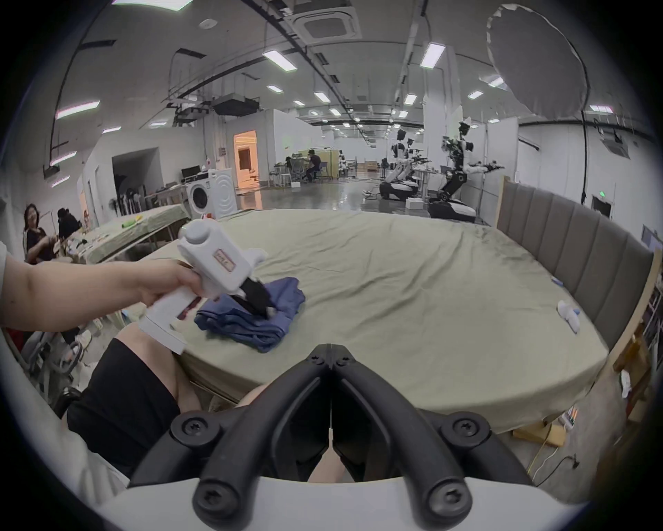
Is the spot at pixel column 251, row 114 at a shallower depth than the spot at pixel column 427, row 275? Return a boolean.
Answer:
false
Tell me how far into the scene the spot at pixel column 303, row 130 sits, measured from the camera. No need to be exact.
Answer:
25 ft
Please identify which of the spot at pixel column 284, row 192 and the spot at pixel column 297, row 347 is nearest the camera.
Answer:
the spot at pixel column 297, row 347
What distance is the spot at pixel column 195, row 120 from the camera at? No need to be exact.
Answer:
17 ft
Along the viewing direction, how far away is the spot at pixel column 265, row 110? No need to be exact.
Answer:
19 ft
